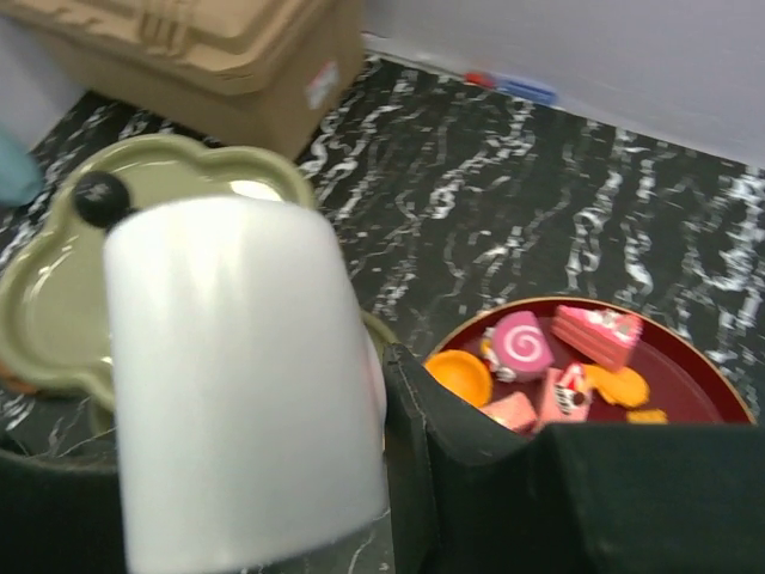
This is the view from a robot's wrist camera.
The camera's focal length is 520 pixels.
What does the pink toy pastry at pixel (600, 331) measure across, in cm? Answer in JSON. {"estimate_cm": 4.3}
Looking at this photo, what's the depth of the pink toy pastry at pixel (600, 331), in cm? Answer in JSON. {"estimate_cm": 45.9}
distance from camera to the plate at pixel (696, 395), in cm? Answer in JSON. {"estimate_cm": 46.2}
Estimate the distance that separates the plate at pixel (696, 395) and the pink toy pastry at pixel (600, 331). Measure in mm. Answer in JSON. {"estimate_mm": 106}
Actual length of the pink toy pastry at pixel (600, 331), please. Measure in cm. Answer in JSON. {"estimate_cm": 7.2}
